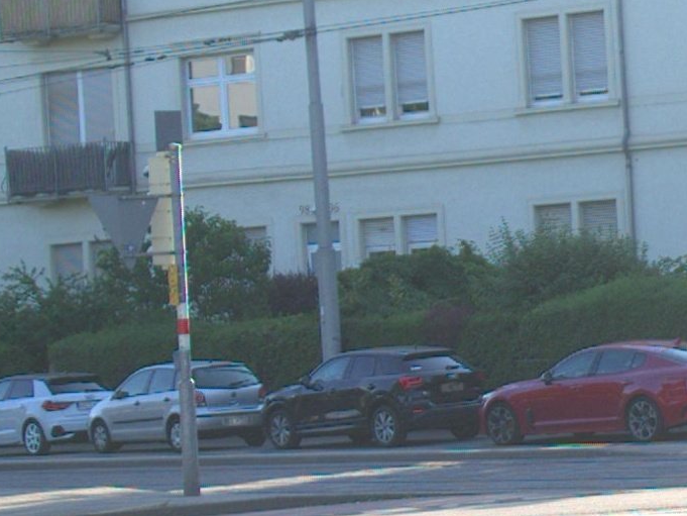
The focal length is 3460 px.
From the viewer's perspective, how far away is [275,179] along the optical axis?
3030 inches

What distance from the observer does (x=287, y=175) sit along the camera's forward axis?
7678 centimetres

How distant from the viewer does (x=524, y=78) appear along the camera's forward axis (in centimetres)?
7342

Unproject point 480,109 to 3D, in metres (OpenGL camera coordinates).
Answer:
(2.93, 3.15, -74.04)

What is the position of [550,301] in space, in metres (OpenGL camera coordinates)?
(3.35, -0.70, -56.07)

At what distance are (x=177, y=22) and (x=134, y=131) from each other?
2783 mm

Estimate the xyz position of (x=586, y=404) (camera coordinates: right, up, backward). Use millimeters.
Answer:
(3510, -2107, -49947)

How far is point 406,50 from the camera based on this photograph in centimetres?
7528

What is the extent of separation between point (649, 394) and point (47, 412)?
1553 centimetres

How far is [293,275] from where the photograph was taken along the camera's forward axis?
63.9 m

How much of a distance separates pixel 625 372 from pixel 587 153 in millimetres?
23379

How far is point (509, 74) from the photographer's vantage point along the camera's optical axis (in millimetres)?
73599

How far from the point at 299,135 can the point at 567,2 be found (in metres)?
7.38

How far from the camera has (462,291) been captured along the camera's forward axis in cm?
5894

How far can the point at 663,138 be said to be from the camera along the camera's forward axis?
71.5 meters

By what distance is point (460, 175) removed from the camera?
74301 millimetres
